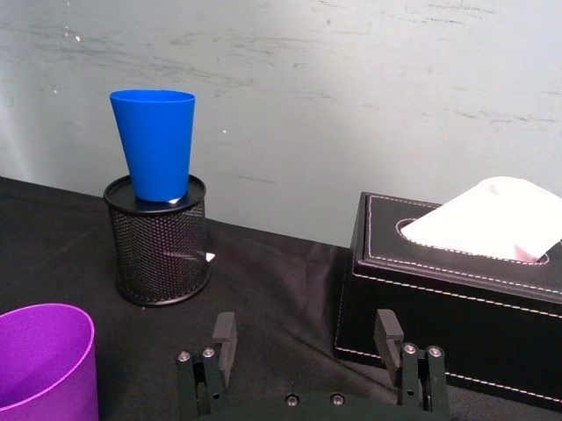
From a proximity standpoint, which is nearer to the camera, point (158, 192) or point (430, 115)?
point (158, 192)

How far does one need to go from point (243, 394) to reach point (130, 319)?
0.120m

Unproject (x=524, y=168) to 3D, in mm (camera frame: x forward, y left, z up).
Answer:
(564, -403, 70)

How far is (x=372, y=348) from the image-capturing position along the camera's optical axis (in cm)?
25.8

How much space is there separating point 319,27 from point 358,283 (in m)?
0.475

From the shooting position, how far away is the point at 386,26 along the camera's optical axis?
1.744ft

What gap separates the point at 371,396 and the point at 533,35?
0.539m

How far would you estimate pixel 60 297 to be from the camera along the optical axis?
12.15 inches

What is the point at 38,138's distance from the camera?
0.831 m

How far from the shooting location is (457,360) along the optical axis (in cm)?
24.4

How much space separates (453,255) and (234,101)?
0.515 meters

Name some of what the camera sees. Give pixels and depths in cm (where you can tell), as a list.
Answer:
- black tissue box [457, 298]: 22.2 cm
- black mesh pen holder [161, 242]
- purple cup [39, 361]: 20.0 cm
- blue cup [155, 143]: 25.6 cm

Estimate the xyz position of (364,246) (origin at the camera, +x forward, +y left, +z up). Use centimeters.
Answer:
(25.0, -6.1, -2.6)

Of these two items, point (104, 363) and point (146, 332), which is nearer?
point (104, 363)

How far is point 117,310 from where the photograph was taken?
30.1cm

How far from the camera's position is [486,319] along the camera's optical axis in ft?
0.732

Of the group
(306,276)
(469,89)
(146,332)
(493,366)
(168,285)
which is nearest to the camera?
(493,366)

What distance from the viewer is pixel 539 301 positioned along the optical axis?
209mm
